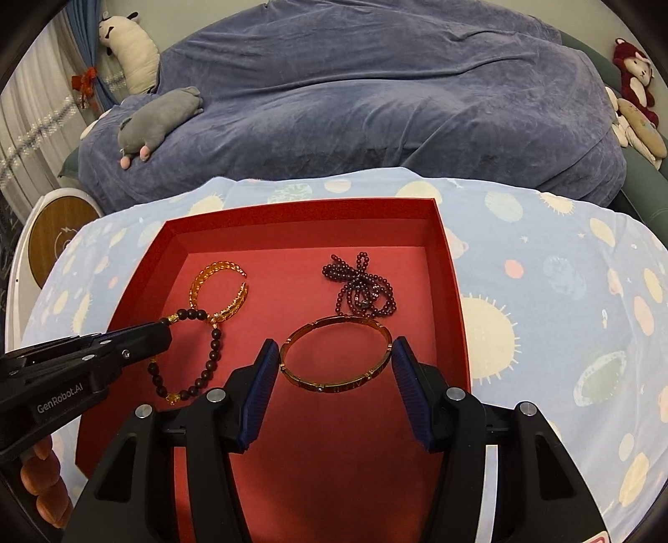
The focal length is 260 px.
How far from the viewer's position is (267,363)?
101mm

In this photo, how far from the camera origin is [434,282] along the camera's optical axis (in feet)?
0.55

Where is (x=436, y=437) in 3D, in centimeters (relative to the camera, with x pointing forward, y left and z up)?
(6.3, -3.0, -4.7)

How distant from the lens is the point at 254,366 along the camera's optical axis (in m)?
0.10

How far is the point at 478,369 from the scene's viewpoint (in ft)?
0.47

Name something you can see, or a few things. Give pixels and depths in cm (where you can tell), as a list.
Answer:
- dark bead bracelet (208,359)
- red box (449,267): 13.4 cm
- gold bangle (336,355)
- tangled purple bead string (360,287)

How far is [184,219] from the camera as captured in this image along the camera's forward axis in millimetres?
205

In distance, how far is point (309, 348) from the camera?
0.552 ft

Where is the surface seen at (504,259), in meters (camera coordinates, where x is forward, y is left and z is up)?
(0.188, -0.144, 0.018)

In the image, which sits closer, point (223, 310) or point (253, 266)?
point (223, 310)

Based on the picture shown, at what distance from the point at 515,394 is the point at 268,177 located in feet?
2.45

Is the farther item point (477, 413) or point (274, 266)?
point (274, 266)

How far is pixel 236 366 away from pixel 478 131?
73.3 cm

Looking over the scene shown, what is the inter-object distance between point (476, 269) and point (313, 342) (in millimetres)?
138

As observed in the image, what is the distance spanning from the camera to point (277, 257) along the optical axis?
220 mm

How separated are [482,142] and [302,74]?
0.72 m

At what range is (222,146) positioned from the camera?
2.120 feet
